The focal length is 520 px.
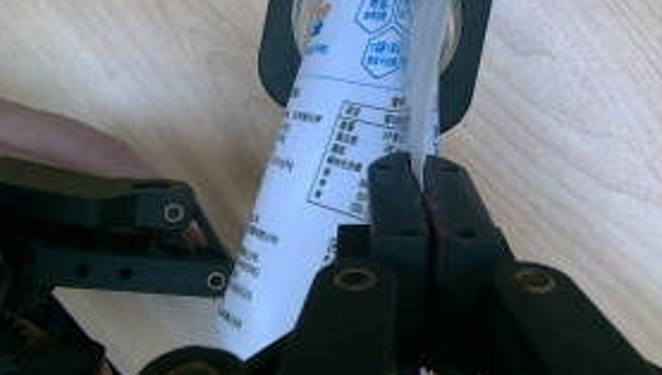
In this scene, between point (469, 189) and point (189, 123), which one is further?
point (189, 123)

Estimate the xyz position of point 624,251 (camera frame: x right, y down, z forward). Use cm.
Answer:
(14.6, 3.2, 24.7)

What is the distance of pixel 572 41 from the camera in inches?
9.59

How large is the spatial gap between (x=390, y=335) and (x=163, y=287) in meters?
0.092

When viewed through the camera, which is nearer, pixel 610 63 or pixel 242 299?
pixel 242 299

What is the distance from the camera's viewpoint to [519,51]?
246 millimetres

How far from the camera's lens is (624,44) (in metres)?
0.242

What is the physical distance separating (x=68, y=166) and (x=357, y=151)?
0.344ft

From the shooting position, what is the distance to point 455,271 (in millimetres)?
79

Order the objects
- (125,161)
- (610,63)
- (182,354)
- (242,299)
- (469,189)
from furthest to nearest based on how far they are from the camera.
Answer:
(610,63), (125,161), (242,299), (469,189), (182,354)

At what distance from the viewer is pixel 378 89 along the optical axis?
0.415 ft

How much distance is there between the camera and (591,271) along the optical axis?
0.815 feet

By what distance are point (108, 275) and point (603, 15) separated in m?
0.241

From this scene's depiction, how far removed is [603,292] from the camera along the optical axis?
24.9 cm

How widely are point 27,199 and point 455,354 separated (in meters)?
0.103

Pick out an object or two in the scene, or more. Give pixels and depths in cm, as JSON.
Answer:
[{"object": "black-rimmed round container", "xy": [474, 10], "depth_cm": 16.8}]

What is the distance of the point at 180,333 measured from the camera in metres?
0.264

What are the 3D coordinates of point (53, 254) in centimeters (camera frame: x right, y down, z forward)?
(-6.8, 1.6, 13.2)
